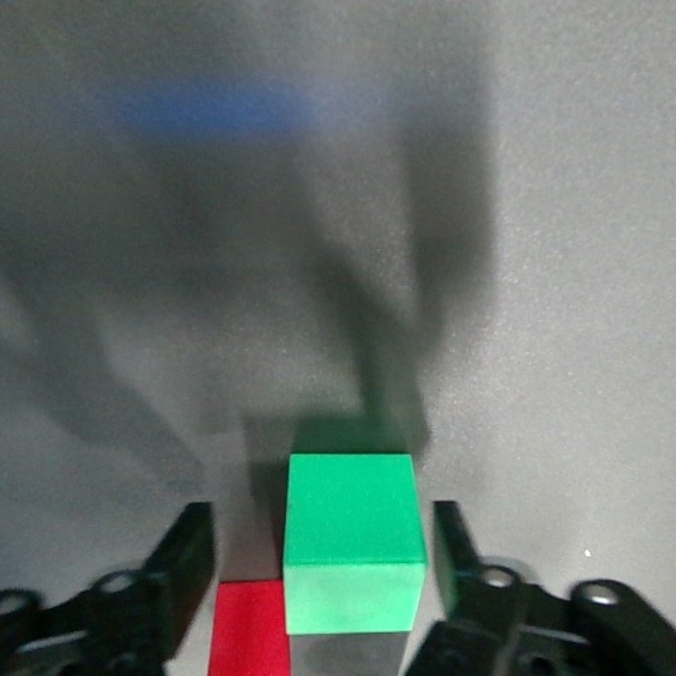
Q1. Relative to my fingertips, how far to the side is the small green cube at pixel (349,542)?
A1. 0.3 inches right

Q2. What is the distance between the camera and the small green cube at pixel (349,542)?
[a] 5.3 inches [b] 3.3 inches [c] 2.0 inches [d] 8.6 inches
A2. a

